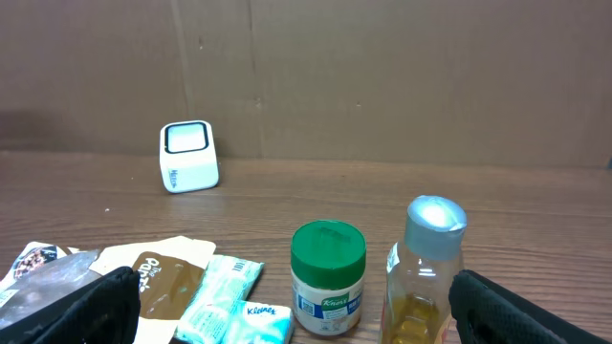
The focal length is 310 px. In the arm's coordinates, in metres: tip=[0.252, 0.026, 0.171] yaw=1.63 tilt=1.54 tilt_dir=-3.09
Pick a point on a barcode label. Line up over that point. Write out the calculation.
Barcode label: at (307, 305)
Where the gripper would land: below the image
Gap right in the image ≈ 0.001 m
Gap up in the image ≈ 0.115 m
Image right, in the arm's axes = (cos(yaw), sin(yaw)) = (cos(1.63), sin(1.63)) = (-0.059, 0.998)
Image up, in the arm's axes = (-sin(yaw), cos(yaw)) = (-0.998, -0.059)
Move = gap right · image right + gap up · image up = 0.001 · (-0.059, 0.998) + 0.115 · (-0.998, -0.059) = (-0.115, -0.006) m
Goal = tip + move = (0.252, 0.026) + (-0.115, -0.006) = (0.137, 0.020) m
Length of the move = √((-0.115)² + (-0.006)²) = 0.115 m
Lined up already (within 0.02 m)? 0.115 ≥ 0.02, so no
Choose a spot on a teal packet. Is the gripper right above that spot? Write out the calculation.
Teal packet: at (232, 272)
Where the gripper would land: below the image
Gap right in the image ≈ -0.075 m
Gap up in the image ≈ 0.169 m
Image right, in the arm's axes = (cos(yaw), sin(yaw)) = (cos(1.63), sin(1.63)) = (-0.059, 0.998)
Image up, in the arm's axes = (-sin(yaw), cos(yaw)) = (-0.998, -0.059)
Move = gap right · image right + gap up · image up = -0.075 · (-0.059, 0.998) + 0.169 · (-0.998, -0.059) = (-0.164, -0.085) m
Goal = tip + move = (0.252, 0.026) + (-0.164, -0.085) = (0.088, -0.059) m
Length of the move = √((-0.164)² + (-0.085)²) = 0.185 m
Lined up (within 0.02 m)? 0.185 ≥ 0.02, so no
